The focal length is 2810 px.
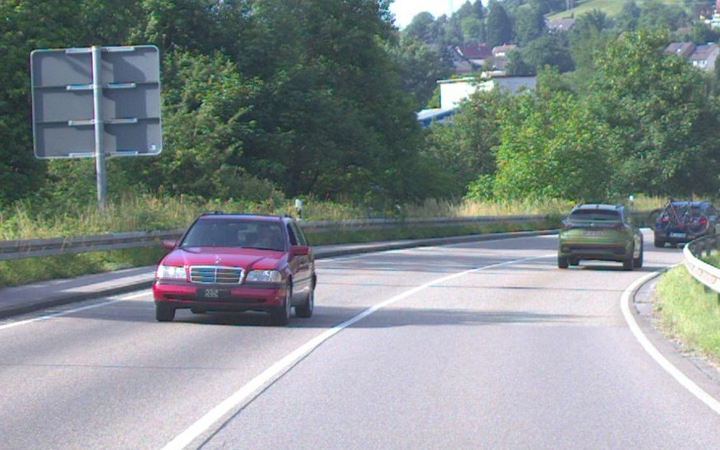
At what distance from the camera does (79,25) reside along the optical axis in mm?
67853

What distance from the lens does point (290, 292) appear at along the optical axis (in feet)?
121

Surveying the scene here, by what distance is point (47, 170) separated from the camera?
66234 millimetres

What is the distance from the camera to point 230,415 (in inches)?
771

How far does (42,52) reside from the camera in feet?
220

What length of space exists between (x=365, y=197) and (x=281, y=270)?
4091 centimetres

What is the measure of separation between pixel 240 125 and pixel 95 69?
53.0 ft

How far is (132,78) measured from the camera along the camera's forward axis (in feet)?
195

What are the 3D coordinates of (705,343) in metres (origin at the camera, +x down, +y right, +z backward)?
(1.27, 3.75, -30.32)

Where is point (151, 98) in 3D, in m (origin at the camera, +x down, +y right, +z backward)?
(-2.65, -4.38, -59.56)

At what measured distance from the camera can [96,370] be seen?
958 inches

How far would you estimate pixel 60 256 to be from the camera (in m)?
46.8

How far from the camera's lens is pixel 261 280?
3674cm

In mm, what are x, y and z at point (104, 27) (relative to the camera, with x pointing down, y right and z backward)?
(-4896, -6386, -70604)
